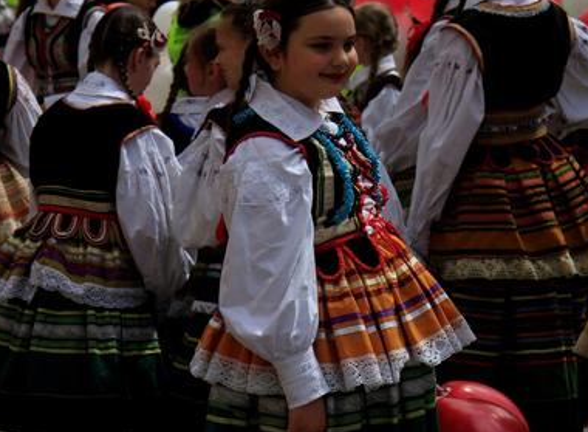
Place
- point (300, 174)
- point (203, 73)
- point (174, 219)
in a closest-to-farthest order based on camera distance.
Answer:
point (300, 174), point (174, 219), point (203, 73)

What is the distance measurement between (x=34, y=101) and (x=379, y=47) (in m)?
1.31

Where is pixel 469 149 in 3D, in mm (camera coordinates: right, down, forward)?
(517, -196, 4547)

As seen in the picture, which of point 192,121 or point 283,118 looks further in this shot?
point 192,121

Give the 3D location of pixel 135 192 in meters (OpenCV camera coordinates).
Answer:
(-0.44, -0.07, 4.35)

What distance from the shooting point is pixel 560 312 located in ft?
14.9

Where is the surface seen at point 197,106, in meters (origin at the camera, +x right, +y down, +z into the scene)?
(-0.34, -0.39, 5.46)

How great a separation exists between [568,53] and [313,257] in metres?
1.67

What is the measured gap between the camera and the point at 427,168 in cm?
444

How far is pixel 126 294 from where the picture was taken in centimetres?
442

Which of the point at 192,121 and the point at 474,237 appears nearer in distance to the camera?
the point at 474,237

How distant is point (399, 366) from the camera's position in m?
3.44

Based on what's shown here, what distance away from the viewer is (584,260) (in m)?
4.60

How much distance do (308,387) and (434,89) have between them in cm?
147

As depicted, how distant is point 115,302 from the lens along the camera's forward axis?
440cm

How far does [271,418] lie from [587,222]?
1.59 metres

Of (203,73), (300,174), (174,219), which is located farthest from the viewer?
(203,73)

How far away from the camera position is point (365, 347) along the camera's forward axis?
339 cm

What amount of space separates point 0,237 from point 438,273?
1650 millimetres

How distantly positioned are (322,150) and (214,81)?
1834 millimetres

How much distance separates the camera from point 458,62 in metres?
4.47

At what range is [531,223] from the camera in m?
4.48
